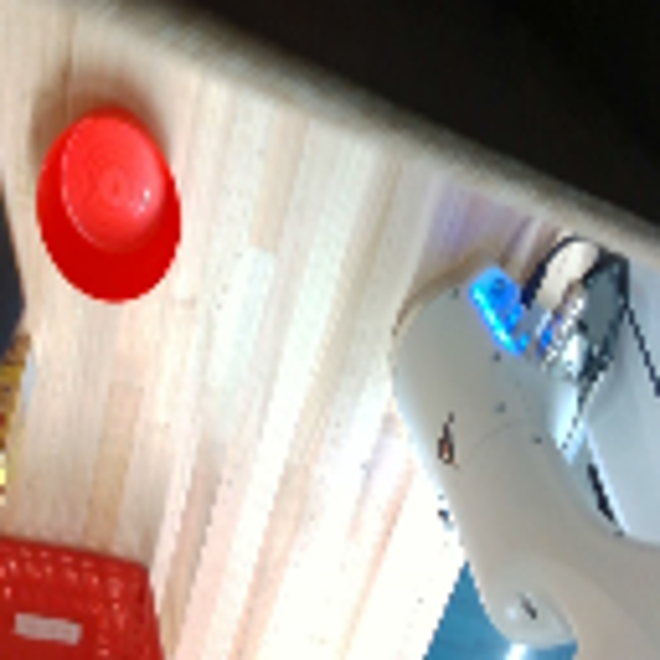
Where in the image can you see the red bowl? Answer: (110,203)
